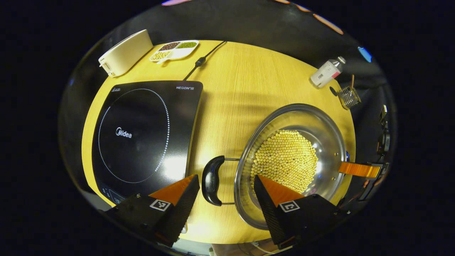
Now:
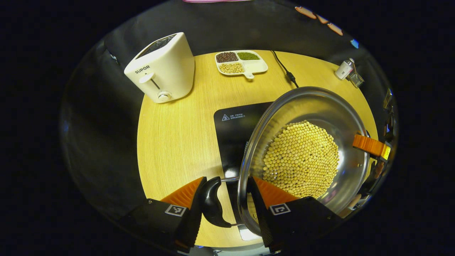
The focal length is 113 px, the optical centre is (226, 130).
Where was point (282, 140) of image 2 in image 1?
[273, 141]
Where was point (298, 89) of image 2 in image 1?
[298, 105]
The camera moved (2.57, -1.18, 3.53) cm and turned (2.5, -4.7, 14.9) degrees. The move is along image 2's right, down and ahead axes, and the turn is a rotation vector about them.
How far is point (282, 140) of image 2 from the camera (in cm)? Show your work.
In image 1: (273, 141)
Lens distortion: too large to triangulate
Depth: about 17.2 cm
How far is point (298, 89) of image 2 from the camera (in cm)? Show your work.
In image 1: (298, 105)
Lens distortion: too large to triangulate
Depth: about 12.2 cm
